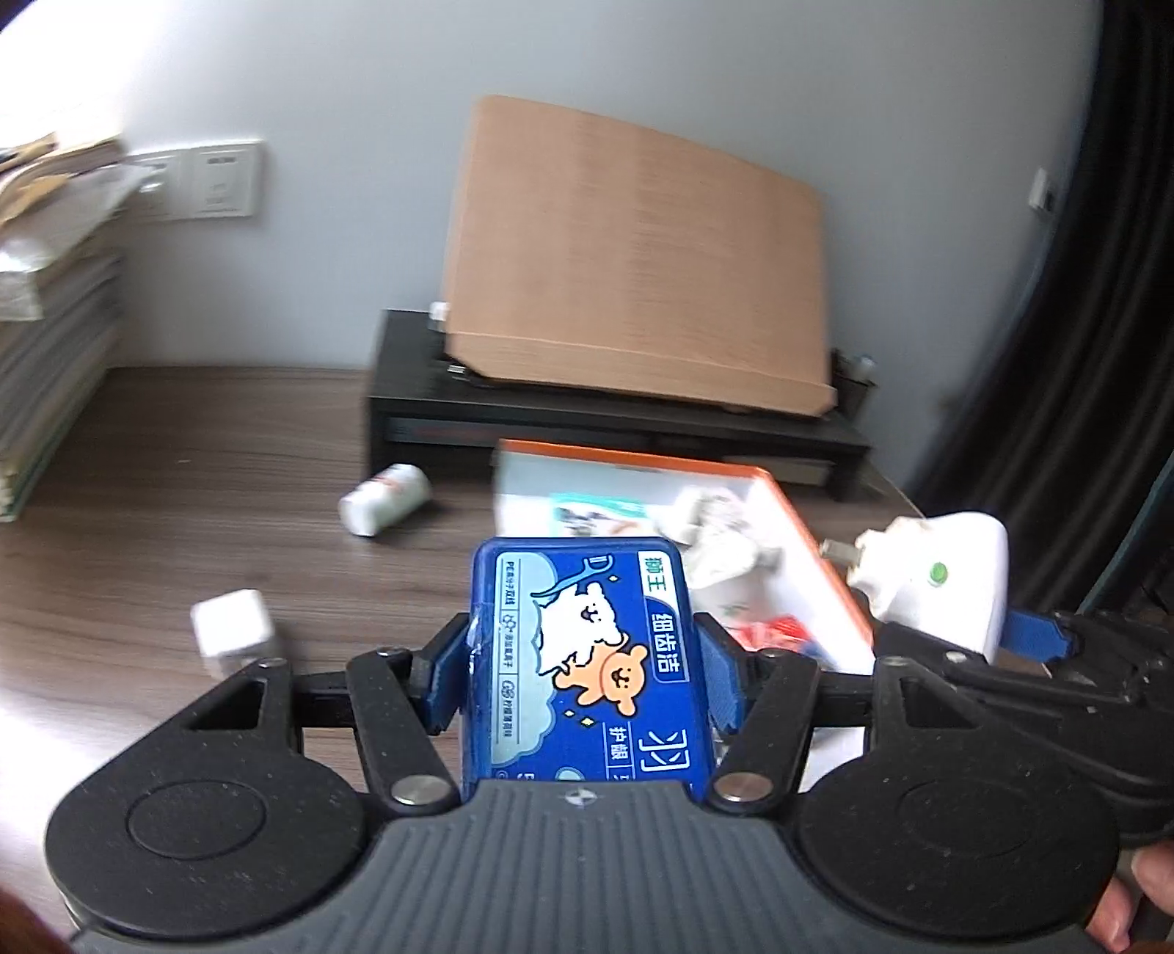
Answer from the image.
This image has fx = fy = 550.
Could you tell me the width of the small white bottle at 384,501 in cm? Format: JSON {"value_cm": 3.7}
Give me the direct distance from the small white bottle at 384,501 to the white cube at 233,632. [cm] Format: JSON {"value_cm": 14.1}
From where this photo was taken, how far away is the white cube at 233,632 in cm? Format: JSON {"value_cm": 23.8}
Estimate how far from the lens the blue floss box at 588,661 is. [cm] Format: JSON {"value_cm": 12.3}
